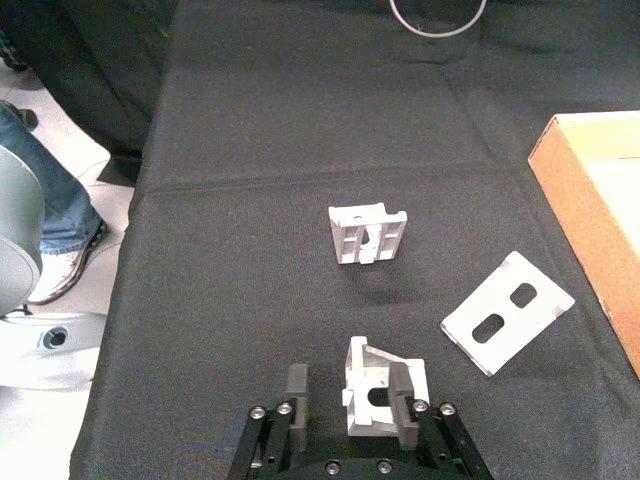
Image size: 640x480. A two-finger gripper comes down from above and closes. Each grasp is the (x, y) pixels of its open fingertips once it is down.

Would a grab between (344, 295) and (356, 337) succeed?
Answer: No

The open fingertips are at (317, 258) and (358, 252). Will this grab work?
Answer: No

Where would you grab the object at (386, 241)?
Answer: [[316, 255], [412, 246]]

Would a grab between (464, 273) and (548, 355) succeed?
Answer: Yes

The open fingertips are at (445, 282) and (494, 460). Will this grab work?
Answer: No

